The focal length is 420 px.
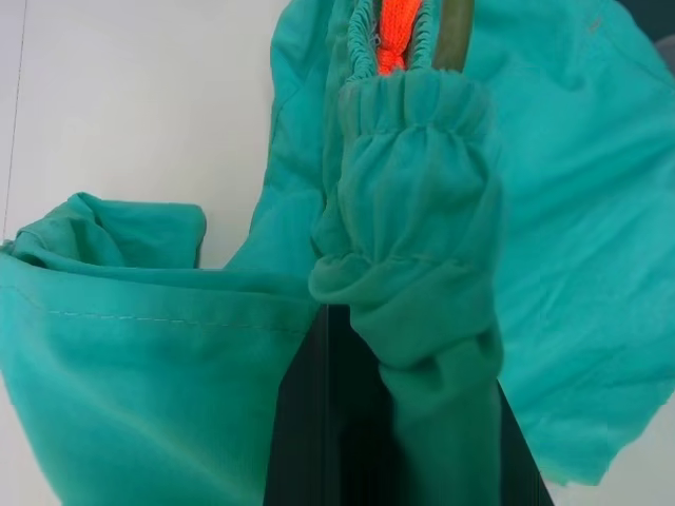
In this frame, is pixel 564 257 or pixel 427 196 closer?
pixel 427 196

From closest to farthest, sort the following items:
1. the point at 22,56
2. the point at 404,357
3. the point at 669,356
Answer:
1. the point at 404,357
2. the point at 669,356
3. the point at 22,56

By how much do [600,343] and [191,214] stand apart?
179 mm

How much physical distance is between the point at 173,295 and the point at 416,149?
0.066 meters

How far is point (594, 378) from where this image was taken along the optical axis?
0.153 meters

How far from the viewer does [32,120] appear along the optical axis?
0.254 metres

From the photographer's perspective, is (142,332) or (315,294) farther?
(142,332)

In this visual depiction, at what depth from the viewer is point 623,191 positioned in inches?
6.34

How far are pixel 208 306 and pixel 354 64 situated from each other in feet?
0.213

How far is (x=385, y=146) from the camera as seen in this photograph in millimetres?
71

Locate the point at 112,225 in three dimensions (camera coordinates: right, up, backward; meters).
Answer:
(-0.093, 0.013, -0.173)

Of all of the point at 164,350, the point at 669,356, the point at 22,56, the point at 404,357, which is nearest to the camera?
the point at 404,357

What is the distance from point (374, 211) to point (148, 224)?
14.6 cm

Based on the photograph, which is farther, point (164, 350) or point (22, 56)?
point (22, 56)

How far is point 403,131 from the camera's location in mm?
70

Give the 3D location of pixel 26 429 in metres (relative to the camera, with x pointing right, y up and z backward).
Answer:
(-0.084, -0.047, -0.112)

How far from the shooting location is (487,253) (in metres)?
0.062

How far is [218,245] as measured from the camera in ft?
0.682

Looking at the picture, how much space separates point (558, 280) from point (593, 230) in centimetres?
2.5

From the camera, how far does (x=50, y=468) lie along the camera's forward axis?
0.111 m

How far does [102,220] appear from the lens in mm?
170

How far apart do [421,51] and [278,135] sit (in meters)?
0.107

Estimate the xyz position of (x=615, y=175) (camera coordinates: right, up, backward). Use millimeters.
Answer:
(110, 32, -163)
